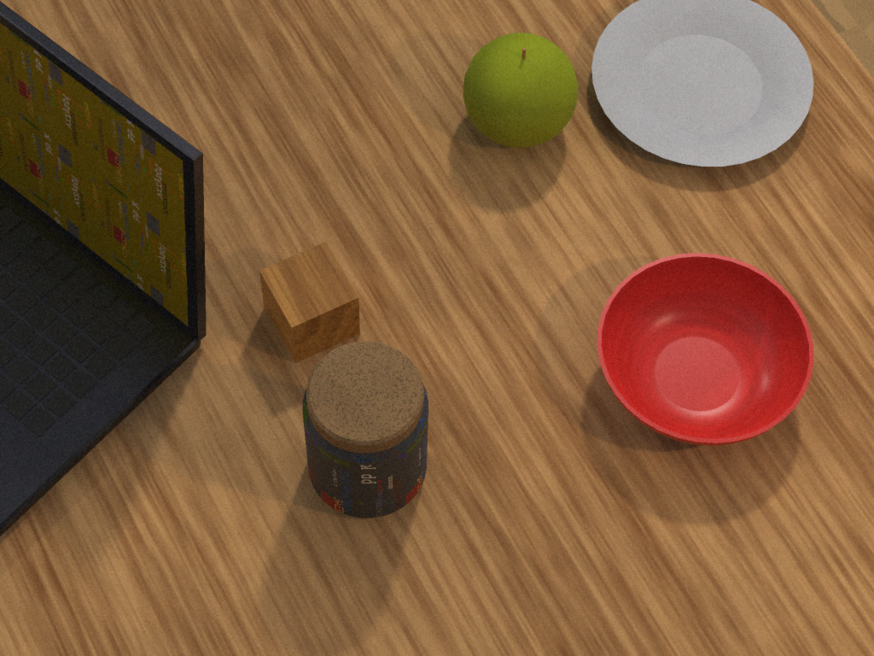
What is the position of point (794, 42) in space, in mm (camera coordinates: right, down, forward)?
(270, -216, 1422)

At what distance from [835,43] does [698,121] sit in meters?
0.136

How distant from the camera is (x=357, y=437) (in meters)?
1.147

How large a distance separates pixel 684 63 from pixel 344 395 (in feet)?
1.421

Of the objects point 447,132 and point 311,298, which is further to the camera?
point 447,132

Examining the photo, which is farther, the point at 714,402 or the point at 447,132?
the point at 447,132

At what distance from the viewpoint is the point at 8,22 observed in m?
1.182

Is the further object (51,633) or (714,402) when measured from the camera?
(714,402)

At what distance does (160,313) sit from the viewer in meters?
1.300

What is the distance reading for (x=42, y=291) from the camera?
4.285 feet

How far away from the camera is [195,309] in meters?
1.262

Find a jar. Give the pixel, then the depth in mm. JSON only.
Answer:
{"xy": [366, 429], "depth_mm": 1150}

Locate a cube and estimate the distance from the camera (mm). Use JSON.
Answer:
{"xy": [310, 301], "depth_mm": 1263}

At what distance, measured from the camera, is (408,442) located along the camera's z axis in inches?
45.91

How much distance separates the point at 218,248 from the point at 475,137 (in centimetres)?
21.0

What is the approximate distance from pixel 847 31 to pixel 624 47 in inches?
43.24

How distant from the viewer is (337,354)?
1.175 metres

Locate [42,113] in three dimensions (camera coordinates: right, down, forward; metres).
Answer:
(-0.258, -0.140, 1.230)

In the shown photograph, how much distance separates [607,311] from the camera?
1270 mm
